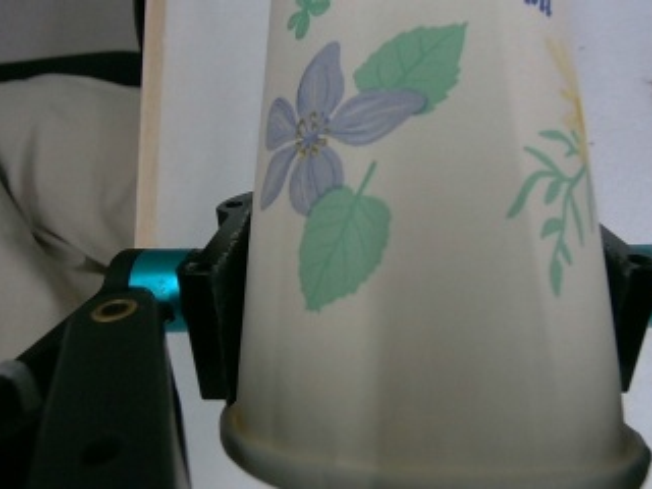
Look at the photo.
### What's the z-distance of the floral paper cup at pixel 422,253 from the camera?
6.5 centimeters

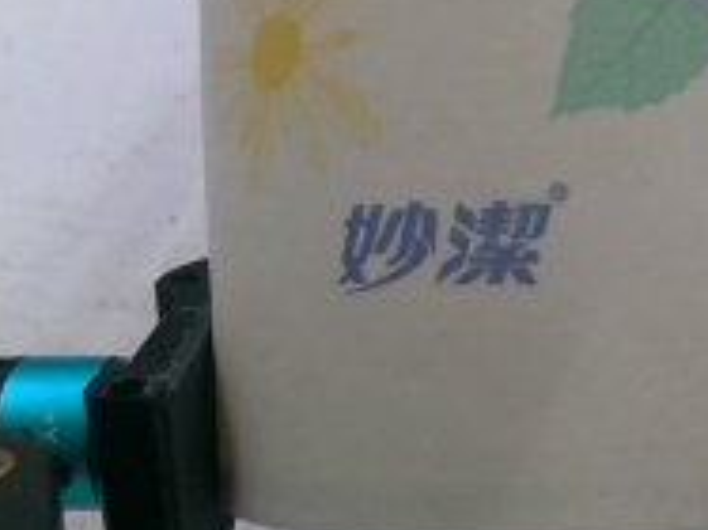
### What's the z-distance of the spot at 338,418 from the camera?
7.1 centimeters

